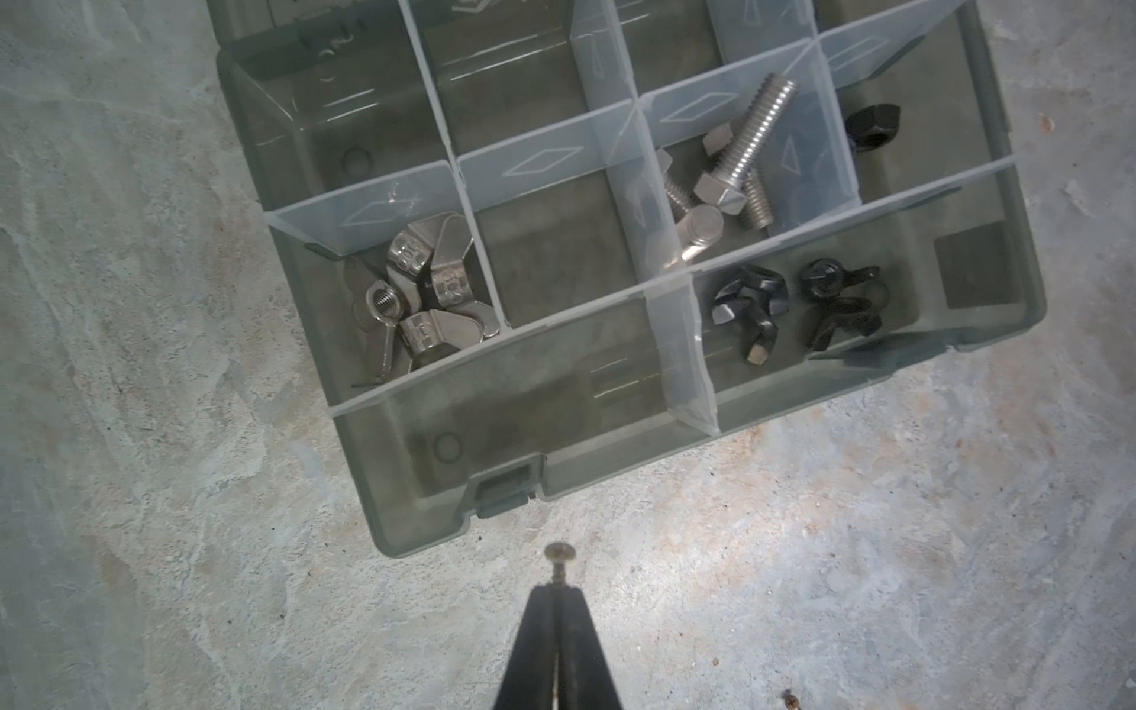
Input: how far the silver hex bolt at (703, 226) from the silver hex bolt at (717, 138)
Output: distance from the silver hex bolt at (703, 226) to the silver hex bolt at (717, 138) is roughly 6.2 cm
